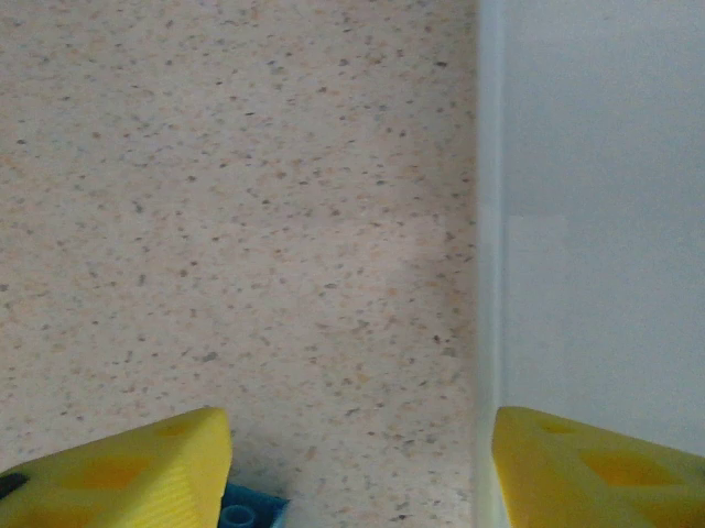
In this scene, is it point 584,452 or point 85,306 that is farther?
point 85,306

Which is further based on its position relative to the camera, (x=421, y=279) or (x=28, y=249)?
(x=28, y=249)

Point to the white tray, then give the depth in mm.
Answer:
(600, 198), 165 mm

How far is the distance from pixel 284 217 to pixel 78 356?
115mm

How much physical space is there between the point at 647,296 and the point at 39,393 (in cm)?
26.3

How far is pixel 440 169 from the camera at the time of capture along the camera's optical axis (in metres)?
0.175

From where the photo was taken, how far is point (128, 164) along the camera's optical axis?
0.195 meters

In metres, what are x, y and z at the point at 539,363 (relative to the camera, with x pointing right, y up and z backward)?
(0.072, -0.037, -0.166)

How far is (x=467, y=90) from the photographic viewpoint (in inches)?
6.85

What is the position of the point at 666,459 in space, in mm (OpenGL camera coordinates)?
(48, -30, -66)

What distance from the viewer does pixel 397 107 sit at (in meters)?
0.178

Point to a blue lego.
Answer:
(243, 515)

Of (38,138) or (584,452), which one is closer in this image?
(584,452)

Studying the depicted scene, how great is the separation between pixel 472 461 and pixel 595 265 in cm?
9.0

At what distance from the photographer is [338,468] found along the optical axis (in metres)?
0.176

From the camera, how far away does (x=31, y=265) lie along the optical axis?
0.656ft

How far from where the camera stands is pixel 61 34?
0.665 feet

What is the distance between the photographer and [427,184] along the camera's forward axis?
17.5cm

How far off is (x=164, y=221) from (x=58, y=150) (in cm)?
6.6
